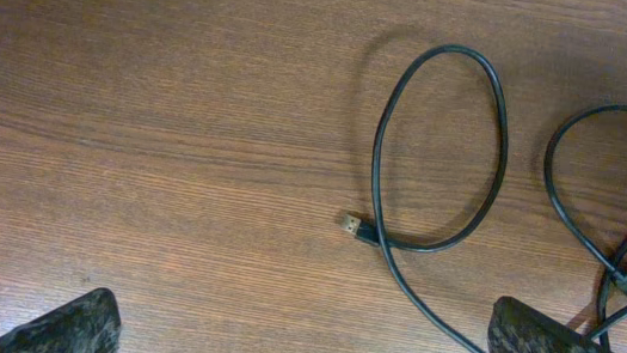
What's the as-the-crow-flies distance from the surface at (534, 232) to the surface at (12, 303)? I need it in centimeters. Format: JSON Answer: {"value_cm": 39.2}
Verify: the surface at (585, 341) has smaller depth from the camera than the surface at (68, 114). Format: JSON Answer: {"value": true}
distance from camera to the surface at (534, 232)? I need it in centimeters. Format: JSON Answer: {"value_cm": 29.8}
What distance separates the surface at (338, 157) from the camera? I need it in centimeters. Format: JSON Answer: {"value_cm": 29.8}
